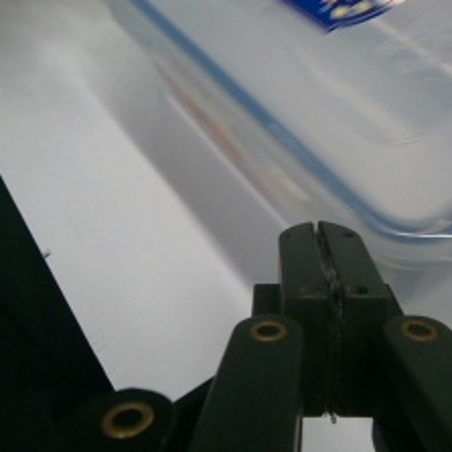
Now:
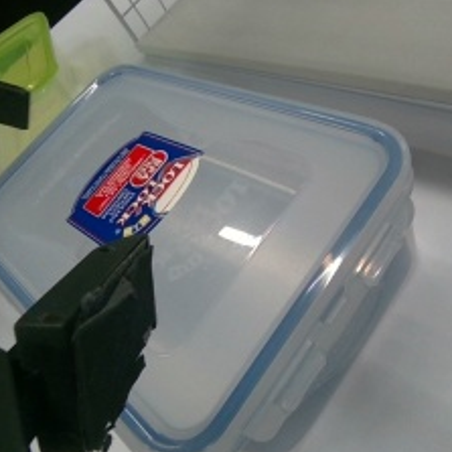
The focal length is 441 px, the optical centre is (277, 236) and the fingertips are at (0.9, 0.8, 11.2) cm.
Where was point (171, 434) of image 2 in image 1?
[393, 220]
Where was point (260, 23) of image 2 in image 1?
out of view
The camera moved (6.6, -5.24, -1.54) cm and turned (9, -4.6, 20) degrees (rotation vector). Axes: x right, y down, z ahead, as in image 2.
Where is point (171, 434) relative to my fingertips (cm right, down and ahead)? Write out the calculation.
Match in image 1: (393, 220)
Lens distortion: small
With the camera's turn undone = (393, 220) rotated by (-9, 4.6, -20) degrees = (430, 243)
Disparity in x = 430 − 171 = 259 px
Pixels from centre = 430 − 277 = 153 px
Depth = (focal length × move right − pixels from centre × move ahead) ÷ disparity = (441 × 6.6 − 153 × (-1.54)) ÷ 259 = (2910.6 − (-235.62)) ÷ 259 = 3146.22 ÷ 259 = 12.1 cm
Right of the camera = (x − centre x) × depth ÷ focal length = (171 − 277) × 12.1 ÷ 441 = -2.9 cm
Down from the camera = (y − centre y) × depth ÷ focal length = (434 − 236) × 12.1 ÷ 441 = 5.4 cm
Offset = (right, down, depth) − fingertips = (-2.9, 5.4, 12.1) − (0.9, 0.8, 11.2) = (-3.8, 4.6, 0.9) cm
Would closing now pinch that exact spot? no
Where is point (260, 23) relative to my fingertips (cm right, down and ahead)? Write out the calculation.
Match in image 1: out of view, so can't triangulate
Estimated depth ≈ 31.7 cm
Right of the camera = (x − centre x) × depth ÷ focal length = (260 − 277) × 31.7 ÷ 441 = -1.2 cm
Down from the camera = (y − centre y) × depth ÷ focal length = (23 − 236) × 31.7 ÷ 441 = -15.3 cm
Offset = (right, down, depth) − fingertips = (-1.2, -15.3, 31.7) − (0.9, 0.8, 11.2) = (-2.1, -16.1, 20.5) cm
Would closing now pinch that exact spot? no
